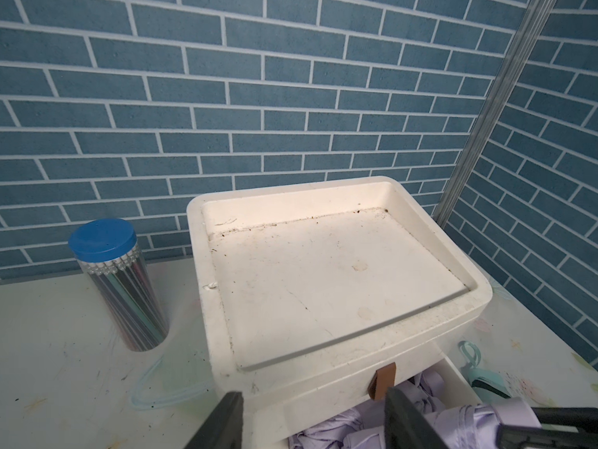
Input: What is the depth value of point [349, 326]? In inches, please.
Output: roughly 8.5 inches
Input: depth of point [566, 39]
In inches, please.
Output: roughly 20.6 inches
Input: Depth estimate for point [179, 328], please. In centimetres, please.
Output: roughly 46.9 centimetres
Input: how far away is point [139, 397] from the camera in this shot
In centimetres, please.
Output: roughly 37.9 centimetres
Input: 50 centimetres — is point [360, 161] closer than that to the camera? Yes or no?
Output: no
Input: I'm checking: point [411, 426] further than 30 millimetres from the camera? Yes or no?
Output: yes
